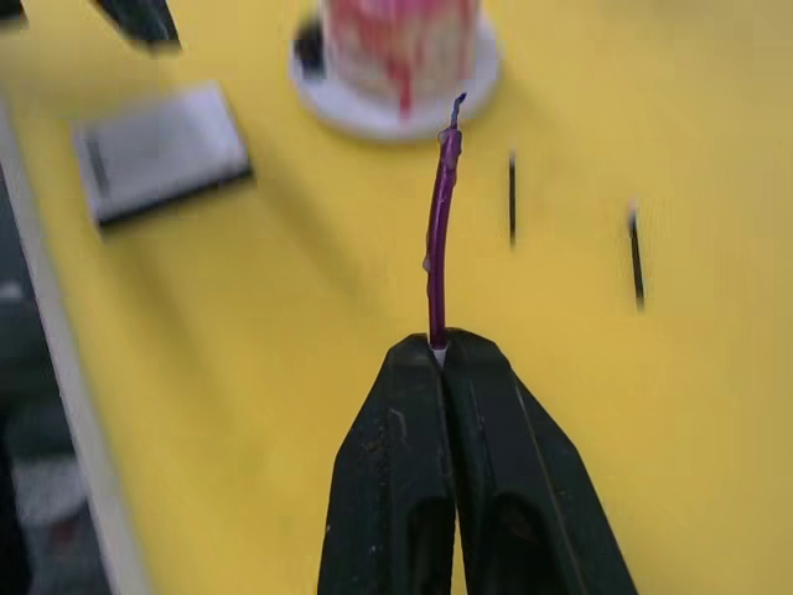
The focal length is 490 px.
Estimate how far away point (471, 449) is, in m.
0.065
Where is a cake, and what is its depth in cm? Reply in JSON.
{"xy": [405, 52], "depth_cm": 22.6}
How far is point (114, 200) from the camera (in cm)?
25.4
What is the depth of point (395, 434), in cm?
6.6
